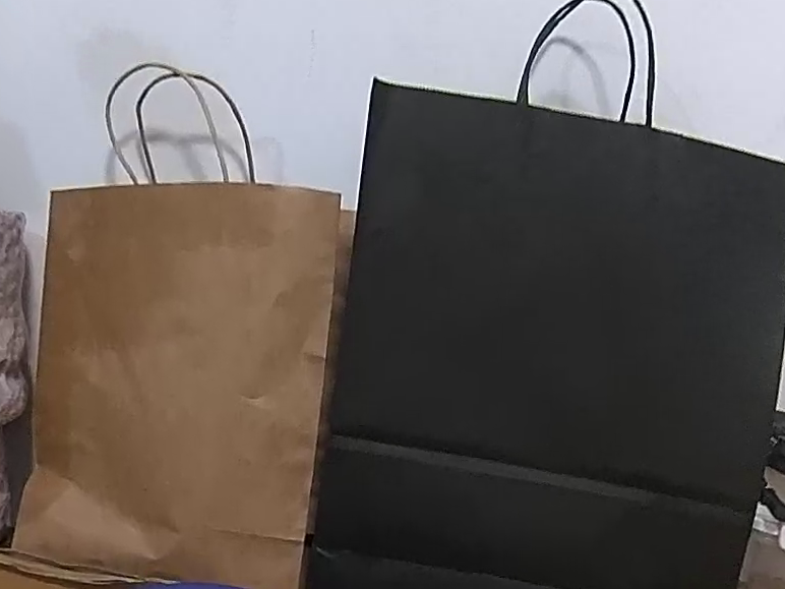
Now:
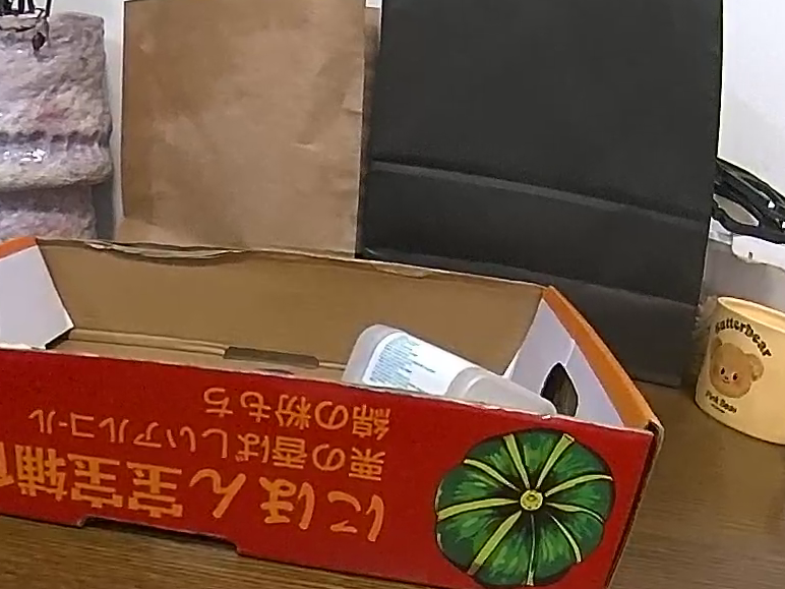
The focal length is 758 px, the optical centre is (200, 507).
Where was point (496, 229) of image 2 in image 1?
[484, 528]
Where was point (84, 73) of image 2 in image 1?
out of view
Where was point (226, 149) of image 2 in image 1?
[155, 397]
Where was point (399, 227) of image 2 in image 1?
[360, 524]
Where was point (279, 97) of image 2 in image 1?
[222, 334]
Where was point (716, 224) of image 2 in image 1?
[763, 510]
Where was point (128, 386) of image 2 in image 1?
out of view
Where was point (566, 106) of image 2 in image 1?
[589, 363]
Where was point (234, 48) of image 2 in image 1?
[173, 264]
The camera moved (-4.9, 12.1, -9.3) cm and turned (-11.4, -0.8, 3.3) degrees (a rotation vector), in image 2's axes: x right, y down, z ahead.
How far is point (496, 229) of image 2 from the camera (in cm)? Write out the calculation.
Match in image 1: (484, 528)
Lens distortion: too large to triangulate
Depth ≈ 48.1 cm
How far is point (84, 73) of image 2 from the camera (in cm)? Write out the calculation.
Match in image 1: out of view, so can't triangulate
Depth ≈ 53.3 cm
